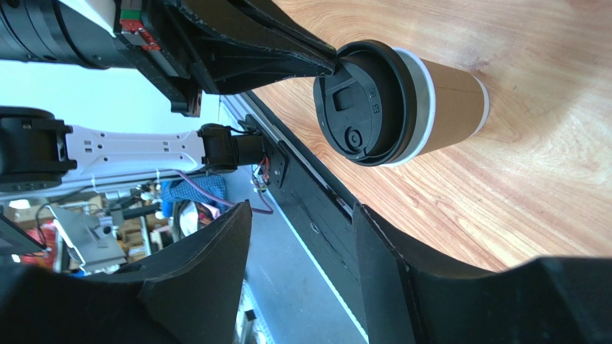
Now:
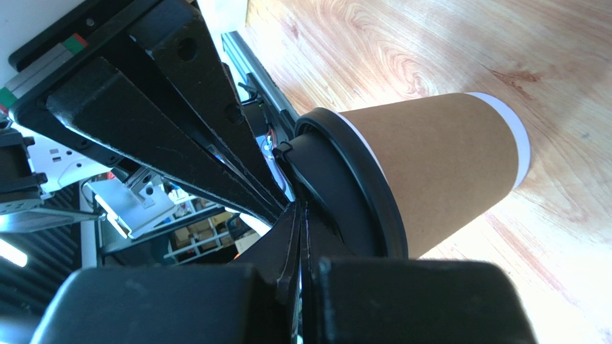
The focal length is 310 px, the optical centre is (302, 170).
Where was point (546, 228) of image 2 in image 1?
[500, 154]
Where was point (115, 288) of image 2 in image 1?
on the gripper
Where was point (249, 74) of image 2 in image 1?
[248, 115]
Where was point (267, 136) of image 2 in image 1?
[259, 166]
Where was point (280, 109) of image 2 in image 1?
[277, 139]
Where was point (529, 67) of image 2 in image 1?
[483, 58]
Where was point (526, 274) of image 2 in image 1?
[491, 196]
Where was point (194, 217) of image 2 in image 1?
hidden
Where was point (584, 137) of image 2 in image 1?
[514, 88]
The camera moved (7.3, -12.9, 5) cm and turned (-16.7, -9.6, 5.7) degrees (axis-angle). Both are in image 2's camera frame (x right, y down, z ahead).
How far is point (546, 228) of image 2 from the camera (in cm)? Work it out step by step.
Same point in image 1: (500, 154)
Lens distortion: small
Without the rotation = (500, 154) rotated by (16.7, 9.6, -5.7) degrees = (595, 22)
Parallax in y = 22 - 228 = -206 px
Pixels from centre = 22 - 170 = -148 px
Depth = (focal length * move down - pixels from centre * move ahead) / parallax = (310 * (-12.9) - (-148) * 5) / (-206) = (-3999 - (-740)) / (-206) = -3259 / (-206) = 15.8 cm
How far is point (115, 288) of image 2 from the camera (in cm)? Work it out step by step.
Same point in image 1: it moves with the camera, so can't triangulate
Depth by eye: about 3.2 cm
